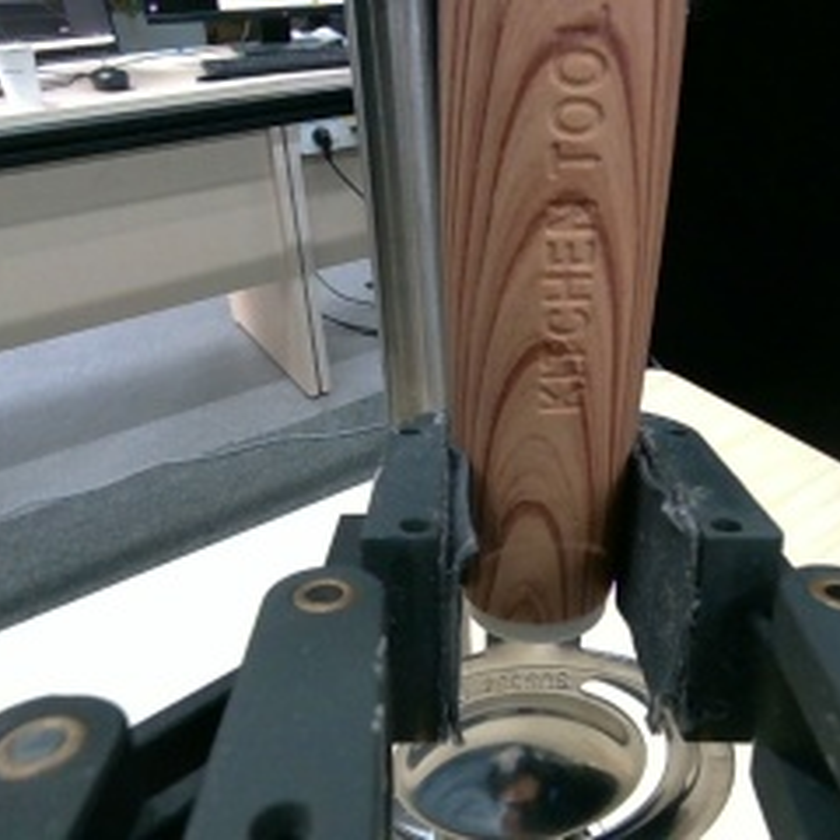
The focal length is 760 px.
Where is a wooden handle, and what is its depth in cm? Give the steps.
Position in the image: (558, 299)
Opposite edges: (446, 315), (652, 315)
Size in pixels = 652 - 446 = 206 px
Actual size: about 2.4 cm
Depth = focal length * actual size / size in pixels = 760 * 2.4 / 206 = 8.9 cm
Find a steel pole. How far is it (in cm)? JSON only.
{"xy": [393, 211], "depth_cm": 15.8}
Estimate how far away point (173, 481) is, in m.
1.60
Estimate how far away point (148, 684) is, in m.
0.42
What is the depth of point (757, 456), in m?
0.59
